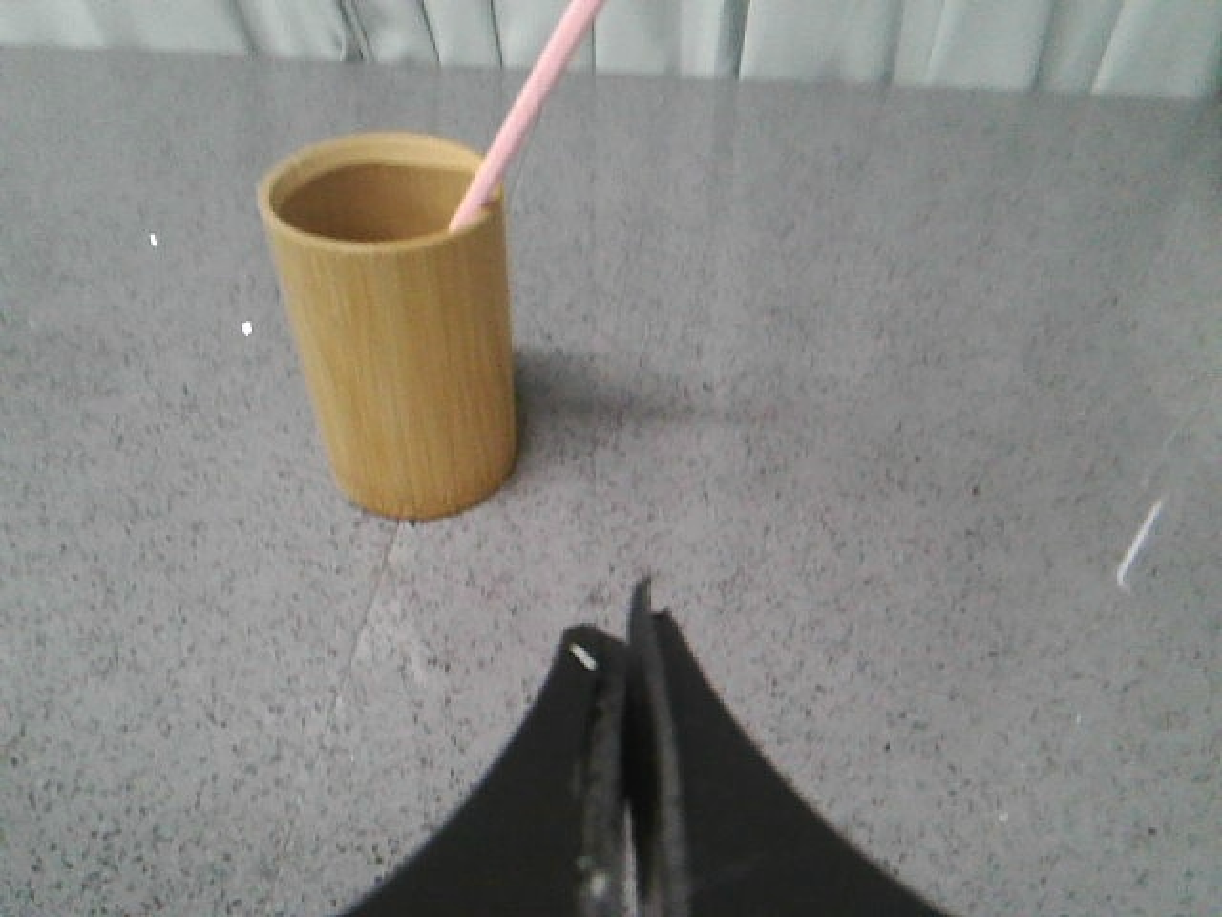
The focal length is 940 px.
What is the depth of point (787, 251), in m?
0.533
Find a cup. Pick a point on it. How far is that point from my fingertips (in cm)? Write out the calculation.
Where the fingertips would meet: at (629, 694), depth: about 11.7 cm
Cup: at (396, 300), depth: about 31.1 cm
Ahead = object depth - fingertip depth = 31.1 - 11.7 = 19.4 cm
Right of the fingertips: about -7.2 cm
Down from the fingertips: about -7.7 cm
Straight-line distance = sqrt(ahead^2 + right^2 + down^2) = sqrt(19.4^2 + (-7.2)^2 + (-7.7)^2) = 22.1 cm
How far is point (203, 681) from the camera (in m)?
0.332
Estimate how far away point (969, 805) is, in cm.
30.1
